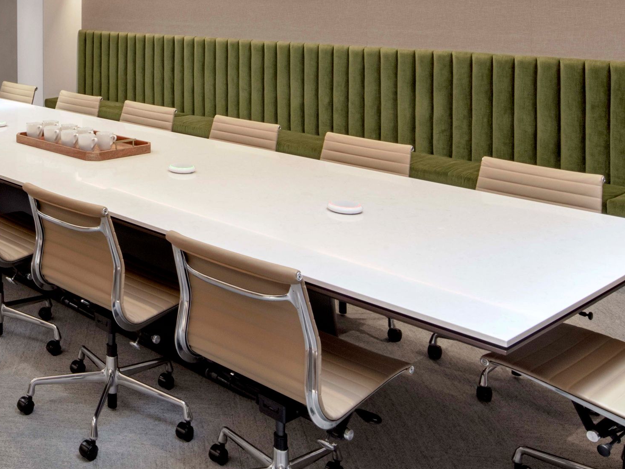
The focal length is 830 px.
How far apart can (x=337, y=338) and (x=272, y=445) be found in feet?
2.01

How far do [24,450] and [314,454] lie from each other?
3.52ft

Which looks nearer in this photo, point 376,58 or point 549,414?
point 549,414

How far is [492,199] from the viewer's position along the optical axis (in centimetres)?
350

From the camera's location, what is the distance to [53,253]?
122 inches

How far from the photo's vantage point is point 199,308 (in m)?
2.50

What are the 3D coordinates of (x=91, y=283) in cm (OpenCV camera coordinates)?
(-79, 18, 295)

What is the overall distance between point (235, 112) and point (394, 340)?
155 inches

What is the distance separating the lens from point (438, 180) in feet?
18.7

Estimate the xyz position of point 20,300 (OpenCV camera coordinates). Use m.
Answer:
(-1.43, 0.32, 4.01)

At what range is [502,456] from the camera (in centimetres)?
304

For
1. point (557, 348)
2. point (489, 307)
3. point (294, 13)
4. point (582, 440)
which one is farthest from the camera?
point (294, 13)

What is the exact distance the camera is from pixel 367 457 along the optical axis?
2998 millimetres

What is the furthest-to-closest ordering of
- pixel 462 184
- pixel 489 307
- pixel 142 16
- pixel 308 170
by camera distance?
pixel 142 16 → pixel 462 184 → pixel 308 170 → pixel 489 307

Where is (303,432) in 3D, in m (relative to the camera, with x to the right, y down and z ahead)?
(-0.04, 0.76, 3.16)

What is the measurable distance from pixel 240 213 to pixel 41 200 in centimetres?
72

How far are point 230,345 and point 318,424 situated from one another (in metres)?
0.37

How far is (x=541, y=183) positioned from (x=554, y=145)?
6.51 ft

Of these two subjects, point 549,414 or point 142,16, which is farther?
point 142,16

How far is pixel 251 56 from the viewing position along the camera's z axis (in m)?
7.30

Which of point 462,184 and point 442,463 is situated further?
point 462,184

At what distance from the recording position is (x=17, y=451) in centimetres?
295

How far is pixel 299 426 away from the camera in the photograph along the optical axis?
3213 mm
